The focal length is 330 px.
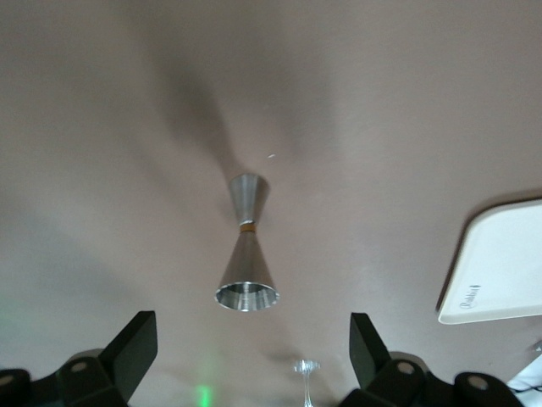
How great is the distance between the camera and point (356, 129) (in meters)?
0.27

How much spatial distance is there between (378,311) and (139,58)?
1.647 feet

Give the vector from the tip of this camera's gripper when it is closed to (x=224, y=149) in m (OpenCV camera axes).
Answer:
(-0.032, -0.112, 0.121)

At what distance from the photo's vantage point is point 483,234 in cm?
38.4

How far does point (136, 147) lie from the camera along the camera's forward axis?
28.1cm

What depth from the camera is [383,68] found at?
0.767 feet

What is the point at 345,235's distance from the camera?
0.38 metres

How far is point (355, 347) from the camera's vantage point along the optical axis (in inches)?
5.58

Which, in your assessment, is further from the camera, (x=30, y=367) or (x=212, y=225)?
(x=30, y=367)

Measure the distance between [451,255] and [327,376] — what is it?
0.57m

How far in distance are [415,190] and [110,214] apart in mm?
316

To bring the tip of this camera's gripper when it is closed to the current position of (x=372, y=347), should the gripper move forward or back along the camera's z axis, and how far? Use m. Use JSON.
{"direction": "back", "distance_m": 0.046}

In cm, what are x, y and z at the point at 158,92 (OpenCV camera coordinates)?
(-8.6, -8.5, 24.4)

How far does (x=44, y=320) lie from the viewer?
0.54 m

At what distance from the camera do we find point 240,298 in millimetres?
261

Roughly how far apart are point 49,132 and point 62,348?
563 mm

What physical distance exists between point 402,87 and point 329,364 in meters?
0.69

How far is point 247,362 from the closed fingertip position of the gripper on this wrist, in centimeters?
64.3

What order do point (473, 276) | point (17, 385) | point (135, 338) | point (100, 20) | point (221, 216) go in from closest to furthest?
point (17, 385), point (135, 338), point (100, 20), point (221, 216), point (473, 276)

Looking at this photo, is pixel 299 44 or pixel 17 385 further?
pixel 299 44

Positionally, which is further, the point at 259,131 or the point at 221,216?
the point at 221,216

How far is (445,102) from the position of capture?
25.5 cm

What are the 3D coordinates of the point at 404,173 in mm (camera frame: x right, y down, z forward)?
(124, -32, 311)

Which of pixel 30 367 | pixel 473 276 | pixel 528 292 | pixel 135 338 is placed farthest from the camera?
pixel 30 367

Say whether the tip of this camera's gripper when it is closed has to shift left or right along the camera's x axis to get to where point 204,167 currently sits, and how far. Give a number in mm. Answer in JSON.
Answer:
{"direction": "left", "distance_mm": 53}

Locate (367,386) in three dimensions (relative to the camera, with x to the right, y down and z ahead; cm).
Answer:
(2.7, 5.1, 9.3)

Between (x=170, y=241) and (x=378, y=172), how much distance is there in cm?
24.3
